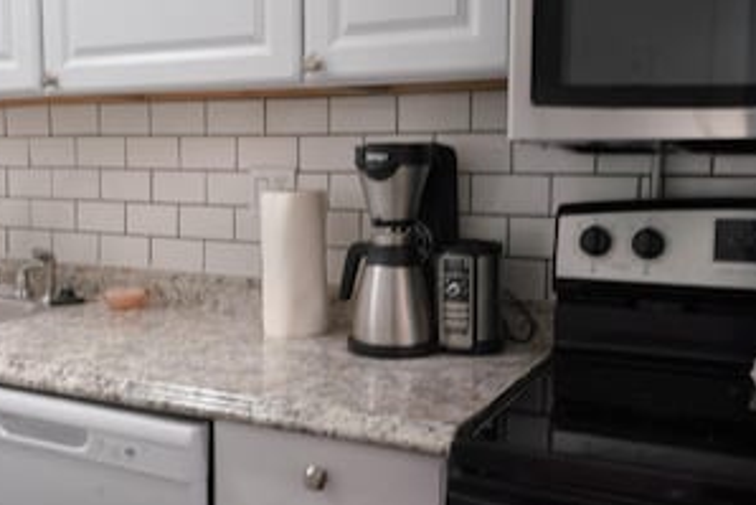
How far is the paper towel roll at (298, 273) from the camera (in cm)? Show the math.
Edge pixels: (292, 188), (295, 340)
Physical span ~ 28.2 cm
Span in pixels = sqrt((295 - 292)**2 + (340 - 188)**2) = 152 px
Focal length ~ 890 px
Depth = focal length * physical span / span in pixels = 890 * 28.2 / 152 = 165.1 cm
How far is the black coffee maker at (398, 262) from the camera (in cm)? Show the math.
Edge pixels: (413, 141), (387, 357)
Physical span ~ 36.5 cm
Span in pixels = sqrt((413 - 387)**2 + (357 - 141)**2) = 218 px
Depth = focal length * physical span / span in pixels = 890 * 36.5 / 218 = 149.0 cm
